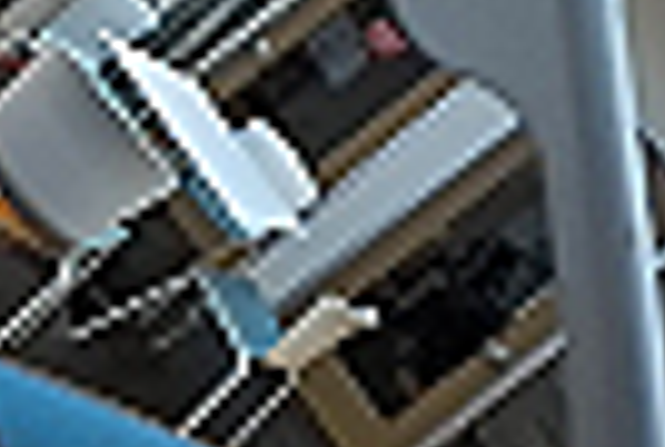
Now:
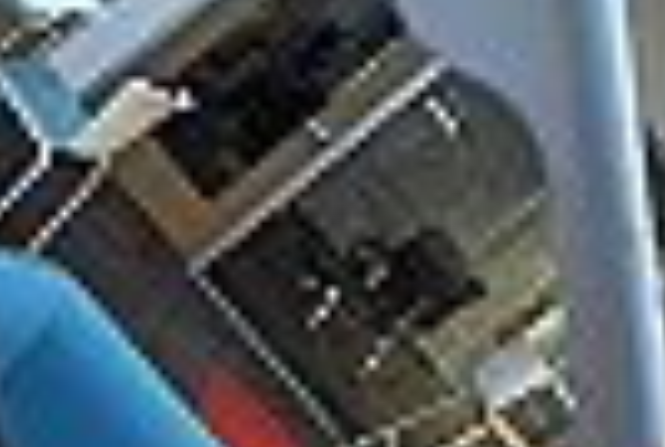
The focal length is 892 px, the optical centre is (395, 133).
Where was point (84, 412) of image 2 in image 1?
out of view
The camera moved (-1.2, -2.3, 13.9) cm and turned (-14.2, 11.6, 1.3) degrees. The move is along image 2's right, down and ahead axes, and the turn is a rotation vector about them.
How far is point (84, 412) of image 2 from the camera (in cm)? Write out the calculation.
Match in image 1: out of view, so can't triangulate
Depth ≈ 125.5 cm
